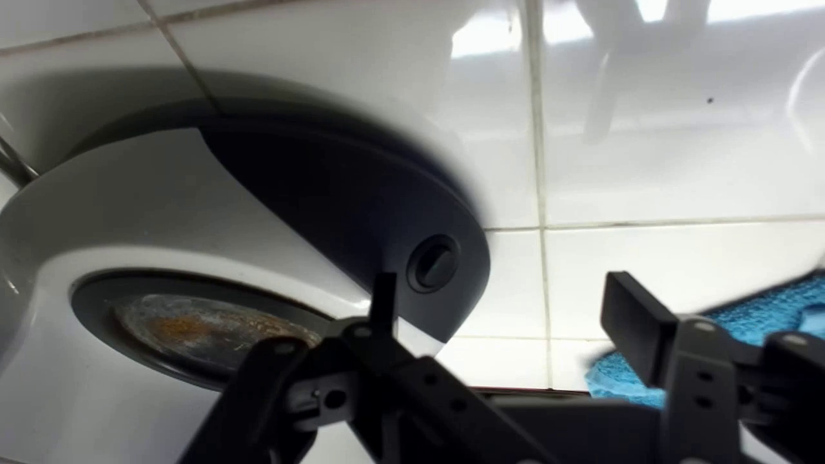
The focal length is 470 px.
I'm curious how wide the round black switch at pixel column 433, row 264 is. Use millimetres. A rough figure will do. 25 mm
Quick one: depth of the round black switch at pixel column 433, row 264 in millimetres? A rough figure will do. 178 mm
What is the true 3D distance from the round black switch at pixel column 433, row 264 to the blue cloth at pixel column 767, row 315 in millimetres? A rough figure will do. 161 mm
